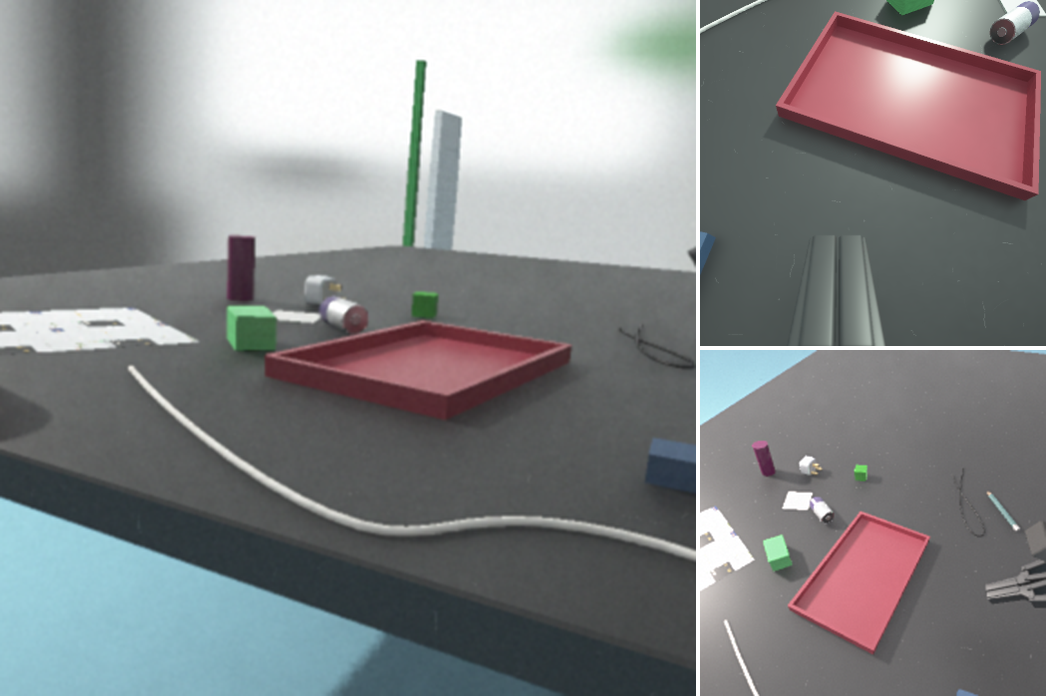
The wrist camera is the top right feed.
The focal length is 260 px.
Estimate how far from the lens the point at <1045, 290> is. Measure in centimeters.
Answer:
Roughly 23 centimeters
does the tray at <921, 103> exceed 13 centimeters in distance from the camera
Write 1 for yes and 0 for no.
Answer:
1
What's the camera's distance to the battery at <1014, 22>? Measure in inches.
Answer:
Roughly 13 inches
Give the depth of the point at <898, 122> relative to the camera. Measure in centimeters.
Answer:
Roughly 28 centimeters
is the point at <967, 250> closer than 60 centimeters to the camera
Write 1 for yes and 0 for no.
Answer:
1
